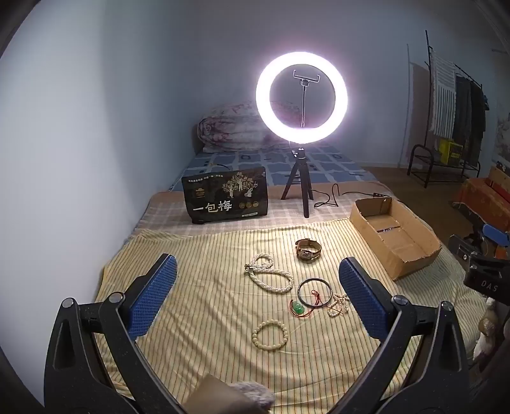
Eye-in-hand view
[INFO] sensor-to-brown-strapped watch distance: 429 mm.
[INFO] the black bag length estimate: 237 mm.
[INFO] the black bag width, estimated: 140 mm.
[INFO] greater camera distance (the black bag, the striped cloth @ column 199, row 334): The black bag.
